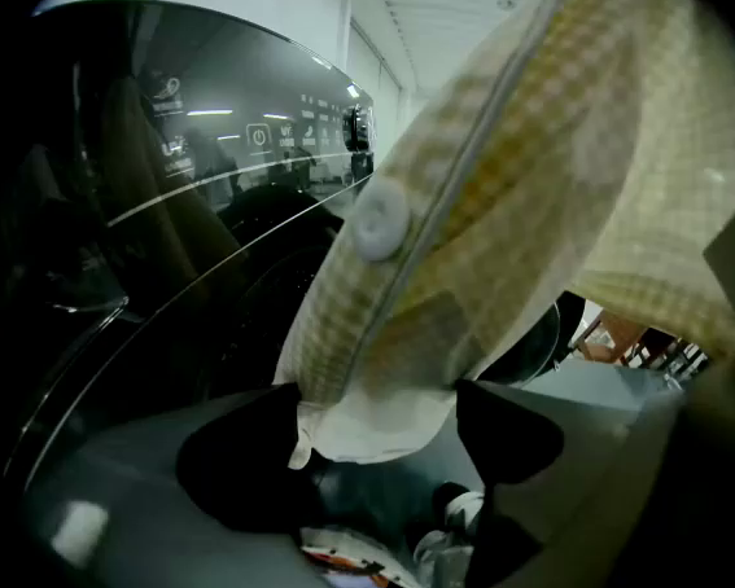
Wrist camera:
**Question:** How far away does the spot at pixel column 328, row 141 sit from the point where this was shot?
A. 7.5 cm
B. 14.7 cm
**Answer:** B

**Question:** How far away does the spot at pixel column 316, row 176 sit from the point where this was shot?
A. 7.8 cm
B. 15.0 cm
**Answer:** B

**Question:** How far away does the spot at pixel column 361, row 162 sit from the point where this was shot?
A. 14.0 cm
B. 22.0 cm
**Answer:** B

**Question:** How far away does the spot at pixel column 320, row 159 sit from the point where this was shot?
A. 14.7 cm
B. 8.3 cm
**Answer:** A

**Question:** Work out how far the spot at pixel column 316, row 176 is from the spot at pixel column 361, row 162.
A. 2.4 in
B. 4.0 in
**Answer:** B

